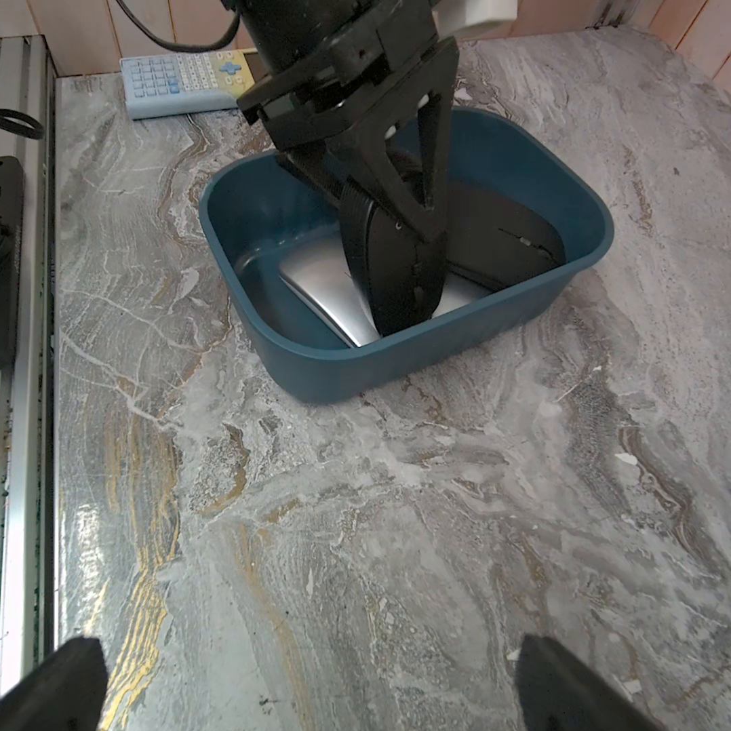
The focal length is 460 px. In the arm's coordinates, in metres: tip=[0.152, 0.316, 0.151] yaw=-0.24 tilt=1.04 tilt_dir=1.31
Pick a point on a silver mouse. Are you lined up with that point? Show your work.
Silver mouse: pixel (324, 295)
Spot straight below the gripper: (302, 690)
Offset right in the picture ≈ 0.008 m
Offset up in the picture ≈ 0.207 m
Picture right, in the arm's axes = (cos(yaw), sin(yaw)) = (cos(-0.24), sin(-0.24)) = (0.971, -0.238)
Picture up, in the arm's axes = (-sin(yaw), cos(yaw)) = (0.238, 0.971)
Move = offset right · picture right + offset up · picture up = 0.008 · (0.971, -0.238) + 0.207 · (0.238, 0.971) = (0.057, 0.199) m
Goal = tip + move = (0.152, 0.316) + (0.057, 0.199) = (0.209, 0.515) m
Length of the move = √(0.057² + 0.199²) = 0.207 m
Lined up (within 0.02 m)? 0.207 ≥ 0.02, so no
